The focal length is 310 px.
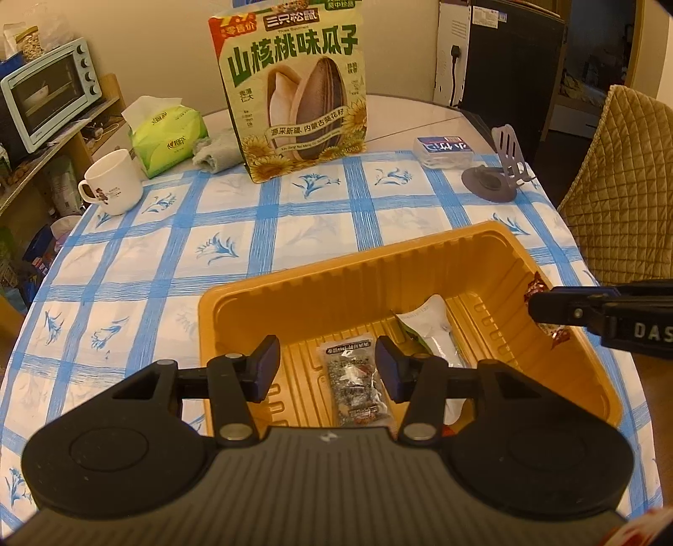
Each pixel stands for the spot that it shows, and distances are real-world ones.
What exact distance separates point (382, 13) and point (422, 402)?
1.111 m

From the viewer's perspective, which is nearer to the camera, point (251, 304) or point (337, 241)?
point (251, 304)

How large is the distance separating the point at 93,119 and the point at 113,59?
0.840 feet

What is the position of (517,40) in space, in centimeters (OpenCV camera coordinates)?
(48.9, -58.4, 53.9)

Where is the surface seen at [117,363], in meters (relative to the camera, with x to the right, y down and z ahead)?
(-0.215, 0.100, 0.256)

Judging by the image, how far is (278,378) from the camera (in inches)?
9.69

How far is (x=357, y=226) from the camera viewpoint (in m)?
0.362

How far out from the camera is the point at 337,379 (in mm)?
222

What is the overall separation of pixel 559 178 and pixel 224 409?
8.044ft

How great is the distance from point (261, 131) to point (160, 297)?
24.0 cm

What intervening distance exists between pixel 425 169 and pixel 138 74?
1158mm

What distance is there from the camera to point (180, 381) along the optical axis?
3.38 inches

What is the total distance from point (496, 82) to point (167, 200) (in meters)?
0.823

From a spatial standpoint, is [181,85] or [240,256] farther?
[181,85]

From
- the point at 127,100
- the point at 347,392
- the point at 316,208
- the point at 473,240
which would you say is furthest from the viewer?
the point at 127,100

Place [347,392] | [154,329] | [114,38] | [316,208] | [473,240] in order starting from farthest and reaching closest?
[114,38]
[316,208]
[154,329]
[473,240]
[347,392]

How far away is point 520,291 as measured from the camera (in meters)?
0.235

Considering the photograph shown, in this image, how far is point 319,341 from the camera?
0.875 ft

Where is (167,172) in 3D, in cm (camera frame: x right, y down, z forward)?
(-28.6, -16.6, 48.8)

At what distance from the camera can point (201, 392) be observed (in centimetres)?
8.8

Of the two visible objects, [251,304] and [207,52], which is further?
[207,52]

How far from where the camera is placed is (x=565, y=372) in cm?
18.6

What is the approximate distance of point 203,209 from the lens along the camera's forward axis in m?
0.404
